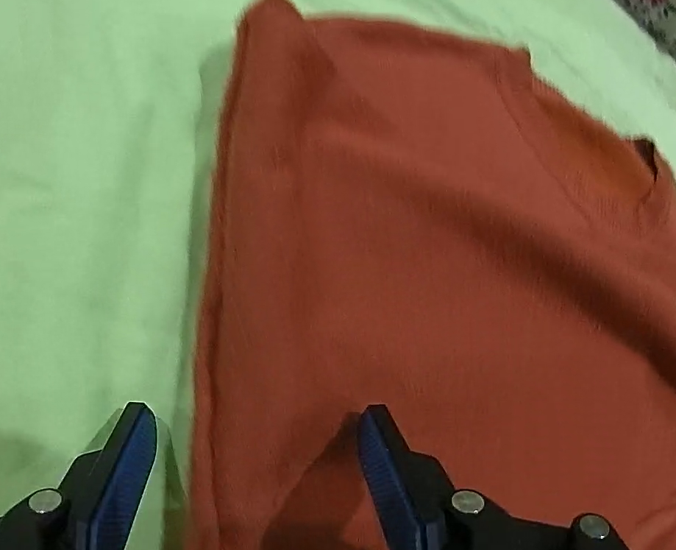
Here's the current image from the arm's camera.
Prompt: How far is the spot at pixel [631, 241] from me, looking through this camera? [m]
Response: approximately 0.243 m

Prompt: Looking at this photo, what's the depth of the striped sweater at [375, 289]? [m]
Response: striped sweater not found

Prompt: Where in the image do you see the small orange knit sweater, and how far from the camera (in m)?
Response: [449, 257], 0.166 m

Prompt: Could you estimate how far the spot at pixel [357, 312] is from the camera? [m]
Response: approximately 0.145 m

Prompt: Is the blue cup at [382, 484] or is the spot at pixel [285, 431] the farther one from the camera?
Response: no blue cup in this image

